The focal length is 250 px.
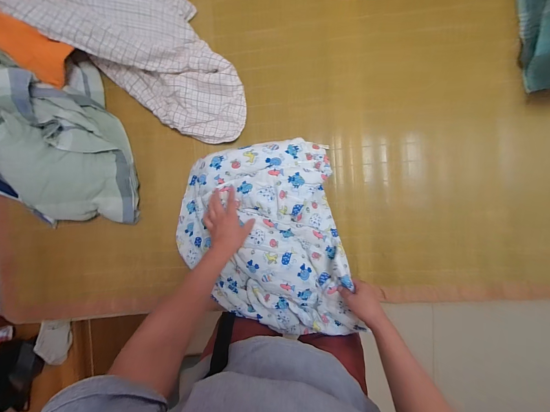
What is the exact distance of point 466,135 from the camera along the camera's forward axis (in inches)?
26.47

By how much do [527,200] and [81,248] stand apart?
1.294 m

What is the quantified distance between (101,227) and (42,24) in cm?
52.7

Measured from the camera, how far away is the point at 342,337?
0.641 m

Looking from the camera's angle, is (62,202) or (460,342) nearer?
(62,202)

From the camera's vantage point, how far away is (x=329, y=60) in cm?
69.5

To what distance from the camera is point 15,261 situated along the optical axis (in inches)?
30.29

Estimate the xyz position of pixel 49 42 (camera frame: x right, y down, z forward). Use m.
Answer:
(-0.566, -0.412, 0.632)

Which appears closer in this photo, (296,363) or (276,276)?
(296,363)

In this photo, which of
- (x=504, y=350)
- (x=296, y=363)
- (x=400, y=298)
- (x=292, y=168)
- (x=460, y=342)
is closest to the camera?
(x=296, y=363)

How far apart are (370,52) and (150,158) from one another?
688mm

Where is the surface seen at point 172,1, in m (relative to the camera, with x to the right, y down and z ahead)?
(-0.270, -0.537, 0.659)

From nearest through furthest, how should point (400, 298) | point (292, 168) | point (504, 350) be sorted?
point (292, 168), point (400, 298), point (504, 350)

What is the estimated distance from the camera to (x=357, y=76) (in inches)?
27.14

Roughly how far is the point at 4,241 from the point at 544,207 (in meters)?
1.541

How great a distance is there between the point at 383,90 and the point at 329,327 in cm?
63.9

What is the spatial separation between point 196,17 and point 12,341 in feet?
3.746

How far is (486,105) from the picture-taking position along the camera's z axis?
2.165ft

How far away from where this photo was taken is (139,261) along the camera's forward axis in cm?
73.8

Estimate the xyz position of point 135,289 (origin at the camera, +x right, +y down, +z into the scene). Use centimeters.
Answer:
(-41.9, 25.2, 75.6)

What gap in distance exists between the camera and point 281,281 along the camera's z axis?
0.641m

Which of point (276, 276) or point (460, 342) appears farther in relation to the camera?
point (460, 342)

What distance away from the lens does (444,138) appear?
675 mm
